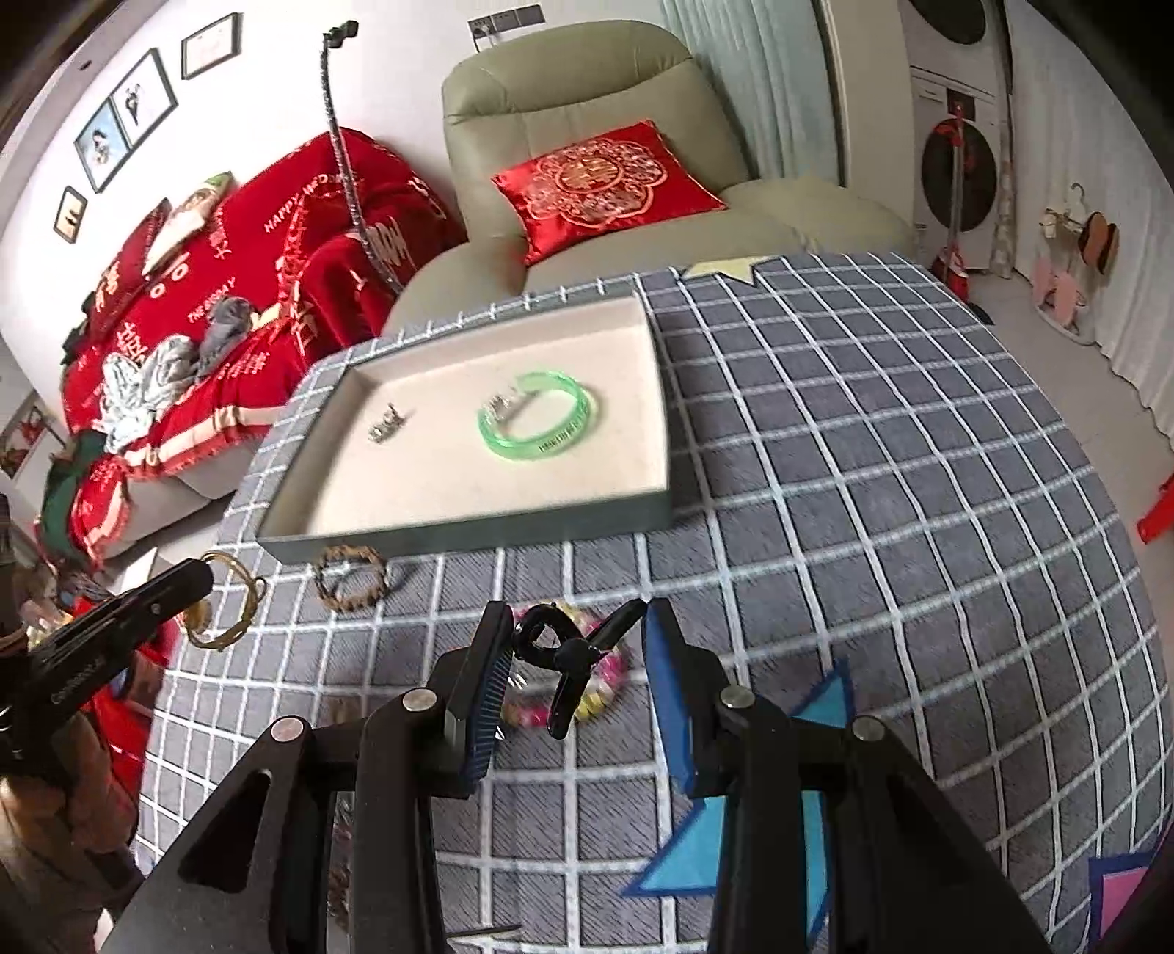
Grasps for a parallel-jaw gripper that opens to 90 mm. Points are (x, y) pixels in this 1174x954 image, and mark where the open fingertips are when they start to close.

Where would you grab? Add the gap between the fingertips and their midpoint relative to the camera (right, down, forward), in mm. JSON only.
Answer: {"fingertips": [[354, 456], [421, 404]], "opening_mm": 72, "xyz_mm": [-158, -60, 355]}

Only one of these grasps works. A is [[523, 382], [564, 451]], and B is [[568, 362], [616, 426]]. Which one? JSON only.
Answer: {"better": "A", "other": "slips"}

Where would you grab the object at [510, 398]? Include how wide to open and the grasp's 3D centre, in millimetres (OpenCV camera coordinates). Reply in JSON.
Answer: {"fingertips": [[475, 445], [594, 394]], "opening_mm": 90, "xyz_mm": [-28, -57, 311]}

